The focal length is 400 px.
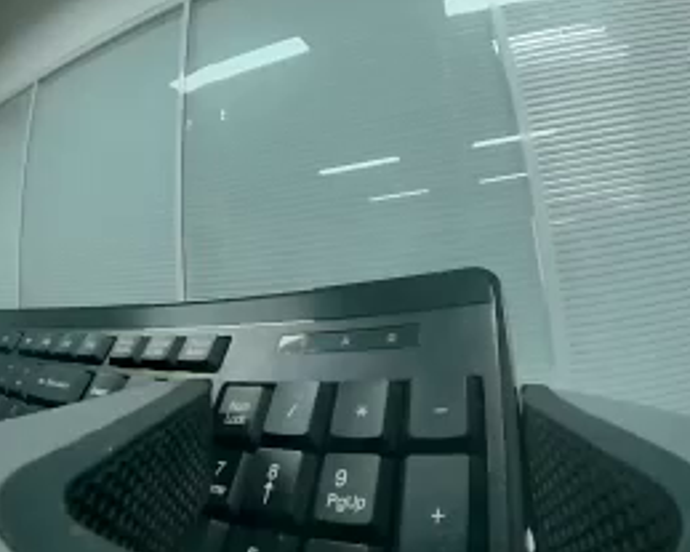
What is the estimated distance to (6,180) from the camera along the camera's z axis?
1636 mm

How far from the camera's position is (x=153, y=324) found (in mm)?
122

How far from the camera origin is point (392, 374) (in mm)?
95

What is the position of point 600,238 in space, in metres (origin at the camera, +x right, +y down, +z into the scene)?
(0.601, -0.068, 0.848)

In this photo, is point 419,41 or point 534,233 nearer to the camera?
point 534,233

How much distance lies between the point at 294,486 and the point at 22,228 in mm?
2097

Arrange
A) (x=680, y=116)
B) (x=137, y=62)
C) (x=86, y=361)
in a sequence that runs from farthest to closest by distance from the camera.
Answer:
1. (x=137, y=62)
2. (x=680, y=116)
3. (x=86, y=361)

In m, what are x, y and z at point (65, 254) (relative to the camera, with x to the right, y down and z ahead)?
(-1.125, -0.046, 1.451)

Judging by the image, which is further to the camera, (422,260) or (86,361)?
(422,260)

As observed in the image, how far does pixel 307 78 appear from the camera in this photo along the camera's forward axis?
1.095 metres

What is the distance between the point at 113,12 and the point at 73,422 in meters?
1.989

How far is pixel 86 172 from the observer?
141.1cm

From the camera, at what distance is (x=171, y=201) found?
126.0 cm

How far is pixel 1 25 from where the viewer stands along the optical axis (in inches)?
68.16

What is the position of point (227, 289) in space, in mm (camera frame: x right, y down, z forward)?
(-350, 45, 1195)

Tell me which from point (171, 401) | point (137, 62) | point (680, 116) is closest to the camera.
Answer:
point (171, 401)

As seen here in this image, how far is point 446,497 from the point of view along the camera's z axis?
75 mm

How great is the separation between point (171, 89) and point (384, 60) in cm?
78.3

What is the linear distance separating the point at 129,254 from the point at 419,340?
145.0 cm

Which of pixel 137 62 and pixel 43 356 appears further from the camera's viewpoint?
pixel 137 62

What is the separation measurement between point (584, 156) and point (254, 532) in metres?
1.030

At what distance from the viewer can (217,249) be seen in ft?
3.952

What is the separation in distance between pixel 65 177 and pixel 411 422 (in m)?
1.859
